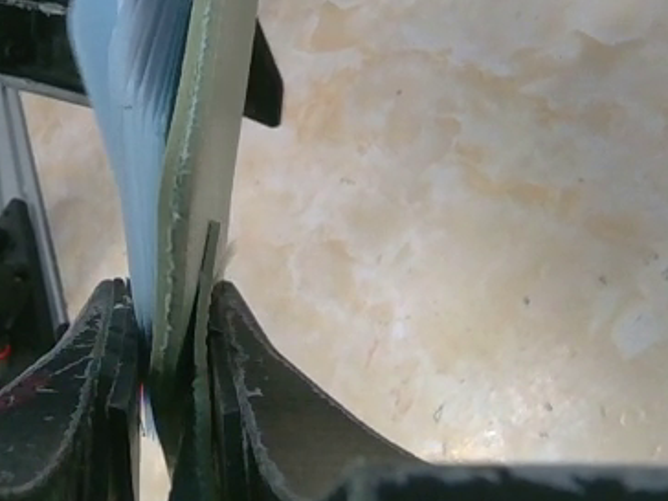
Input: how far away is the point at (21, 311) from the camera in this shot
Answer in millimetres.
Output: It's roughly 508 millimeters from the lens.
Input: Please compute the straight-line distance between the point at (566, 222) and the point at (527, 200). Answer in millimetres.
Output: Around 18 millimeters.
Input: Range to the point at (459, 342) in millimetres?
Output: The point at (459, 342) sits about 296 millimeters away.
